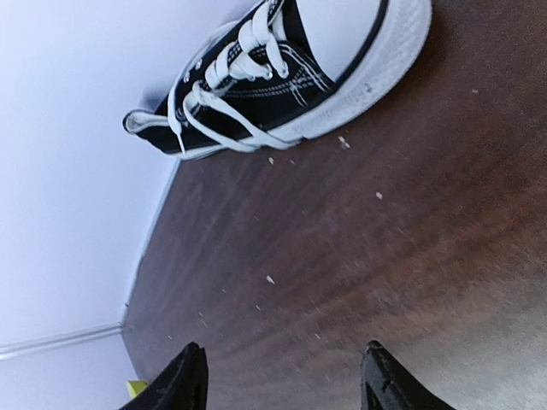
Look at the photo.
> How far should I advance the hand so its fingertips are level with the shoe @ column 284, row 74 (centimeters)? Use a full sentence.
Looking down the gripper's axis, the fingertips are behind the shoe @ column 284, row 74 by 8.4 centimeters.
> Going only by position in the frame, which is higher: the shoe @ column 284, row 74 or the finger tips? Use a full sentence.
The shoe @ column 284, row 74 is higher in the frame.
